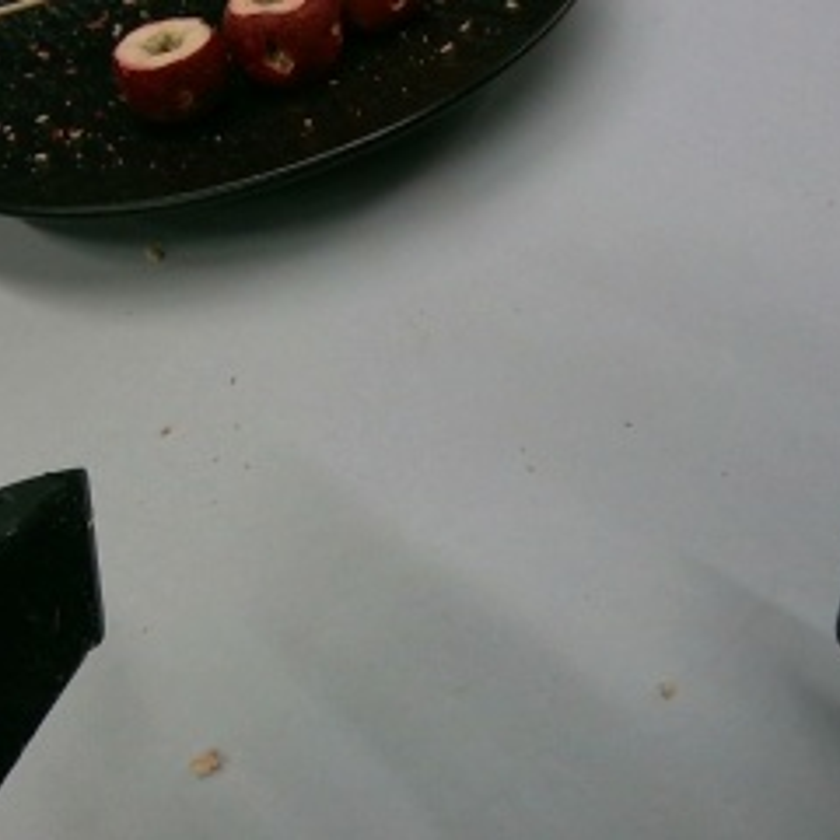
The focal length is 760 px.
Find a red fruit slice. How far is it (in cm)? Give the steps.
Location: (169, 54)
Opposite edges: (117, 70), (225, 70)
Size in the image = 225 − 117 = 108 px
Actual size ≈ 2.7 cm
Depth = focal length × actual size / size in the image = 760 × 2.7 / 108 = 19.0 cm
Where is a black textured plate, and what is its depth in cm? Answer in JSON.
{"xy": [15, 134], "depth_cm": 20.3}
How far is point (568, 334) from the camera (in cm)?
14.8
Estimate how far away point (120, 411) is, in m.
0.16
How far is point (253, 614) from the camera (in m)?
0.13
